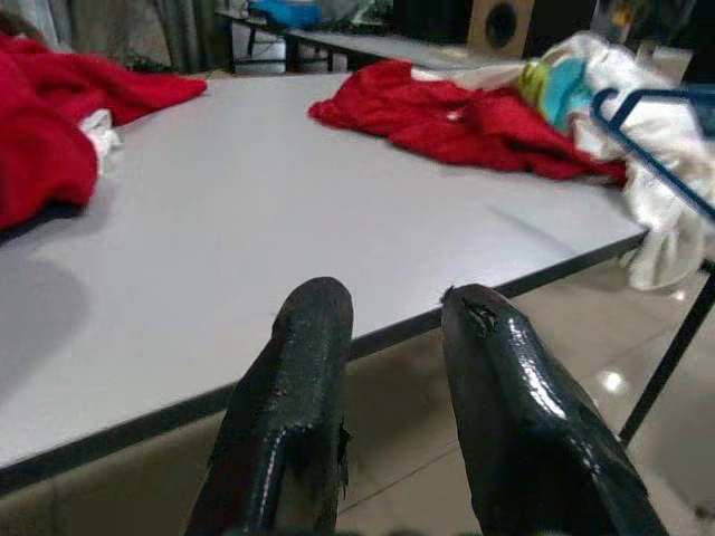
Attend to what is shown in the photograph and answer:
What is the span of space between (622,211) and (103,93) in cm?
53.4

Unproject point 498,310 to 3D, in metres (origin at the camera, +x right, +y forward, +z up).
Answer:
(0.024, 0.077, -0.007)

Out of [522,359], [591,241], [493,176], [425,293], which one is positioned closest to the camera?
[522,359]

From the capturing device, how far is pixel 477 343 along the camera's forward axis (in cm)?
7.4

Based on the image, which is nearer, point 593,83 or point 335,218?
point 335,218

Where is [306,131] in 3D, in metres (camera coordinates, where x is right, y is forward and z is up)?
(-0.059, 0.520, 0.158)

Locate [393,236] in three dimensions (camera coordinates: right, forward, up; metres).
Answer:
(0.025, 0.325, 0.024)

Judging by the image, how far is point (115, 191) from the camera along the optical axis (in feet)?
1.205

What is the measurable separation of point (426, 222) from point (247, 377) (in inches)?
11.43

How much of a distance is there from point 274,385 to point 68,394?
0.580ft

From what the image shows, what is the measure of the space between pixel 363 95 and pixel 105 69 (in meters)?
0.299

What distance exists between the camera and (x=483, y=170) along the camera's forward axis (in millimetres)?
438

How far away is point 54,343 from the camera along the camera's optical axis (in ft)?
0.720

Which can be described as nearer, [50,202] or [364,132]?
[50,202]

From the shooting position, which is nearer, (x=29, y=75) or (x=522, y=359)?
(x=522, y=359)

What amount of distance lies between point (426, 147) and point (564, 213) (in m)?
0.159

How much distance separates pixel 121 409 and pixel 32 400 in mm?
39

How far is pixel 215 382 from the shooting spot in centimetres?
20.3

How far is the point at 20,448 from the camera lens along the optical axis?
172 mm

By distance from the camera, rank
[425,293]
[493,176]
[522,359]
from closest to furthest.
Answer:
1. [522,359]
2. [425,293]
3. [493,176]

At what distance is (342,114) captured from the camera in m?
0.556

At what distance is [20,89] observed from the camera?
31.3cm

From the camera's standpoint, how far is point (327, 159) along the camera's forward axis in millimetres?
451
